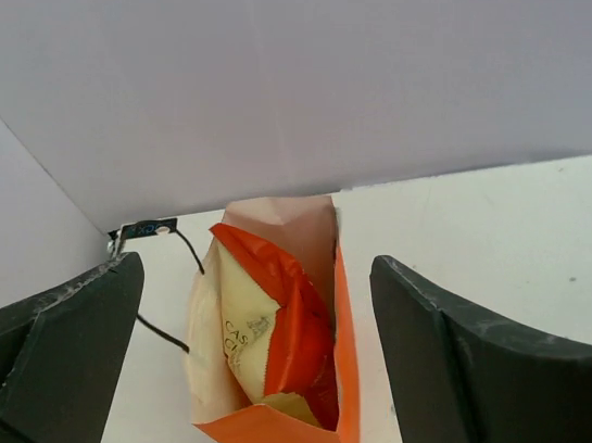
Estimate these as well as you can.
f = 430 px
Prompt: How much farther away does the point at (121, 237) sit than the point at (10, 165)? (in centimeters)
Response: 19.7

Prompt: Does the point at (456, 409) fall at a range of less than 10 centimeters from the camera?
Response: Yes

Prompt: What's the distance from my viewpoint to the point at (297, 236)? (in centimeters)
Response: 43.9

Prompt: Now find how far the point at (121, 237) is from the point at (10, 165). (in centimeters)
Response: 24.0

Prompt: Report the depth value at the point at (355, 141). (in centimeters)
Response: 68.0

Prompt: How far is the point at (499, 306) from where the picture was taken? (in centimeters)
Response: 59.6

